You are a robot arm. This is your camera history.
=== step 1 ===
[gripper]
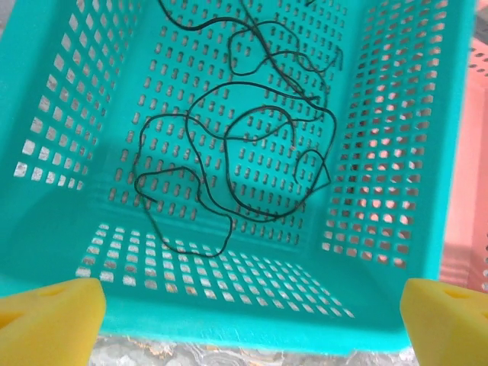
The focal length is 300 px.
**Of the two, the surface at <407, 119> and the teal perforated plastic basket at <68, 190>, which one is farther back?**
The surface at <407, 119>, it's more distant.

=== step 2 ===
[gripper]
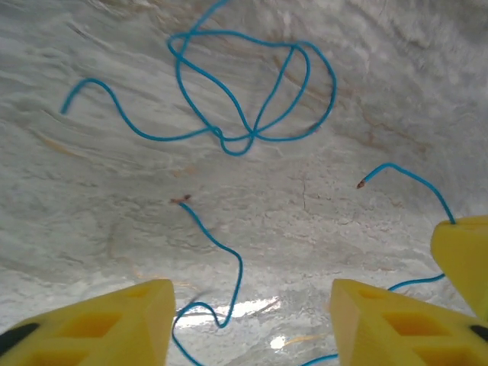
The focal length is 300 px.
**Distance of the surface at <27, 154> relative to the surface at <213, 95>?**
0.096 metres or so.

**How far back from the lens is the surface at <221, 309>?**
Close to 0.168 metres.

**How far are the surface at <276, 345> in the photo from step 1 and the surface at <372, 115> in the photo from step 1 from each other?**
About 0.208 metres, straight-line.

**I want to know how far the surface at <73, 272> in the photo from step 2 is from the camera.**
Depth: 0.143 metres.

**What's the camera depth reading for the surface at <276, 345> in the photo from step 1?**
Approximately 0.154 metres.

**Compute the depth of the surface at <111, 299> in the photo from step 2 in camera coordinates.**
Roughly 0.076 metres.

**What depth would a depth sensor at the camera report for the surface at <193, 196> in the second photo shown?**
0.164 metres or so.

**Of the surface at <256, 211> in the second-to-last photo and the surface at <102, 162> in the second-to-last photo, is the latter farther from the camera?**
Nope

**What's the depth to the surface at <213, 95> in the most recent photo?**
I'd estimate 0.169 metres.

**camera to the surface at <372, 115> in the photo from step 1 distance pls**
Approximately 0.267 metres.

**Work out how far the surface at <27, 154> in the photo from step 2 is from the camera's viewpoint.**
Maybe 0.137 metres.

